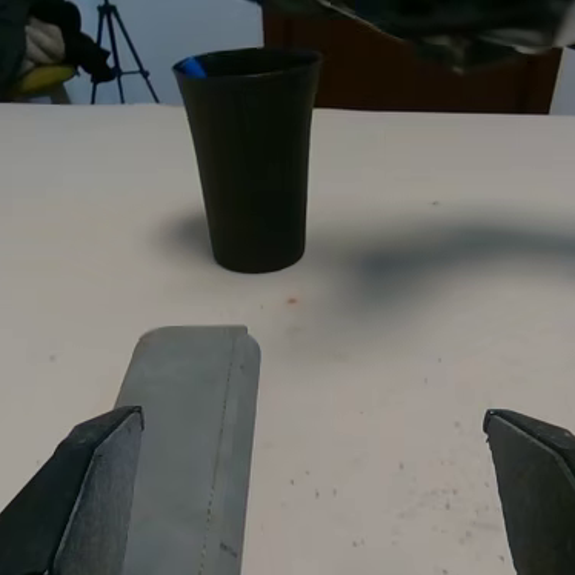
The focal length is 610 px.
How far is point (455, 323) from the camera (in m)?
0.312
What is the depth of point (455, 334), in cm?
30.5
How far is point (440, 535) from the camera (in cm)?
20.8
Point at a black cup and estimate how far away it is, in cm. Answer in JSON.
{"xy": [248, 109], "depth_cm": 30.4}
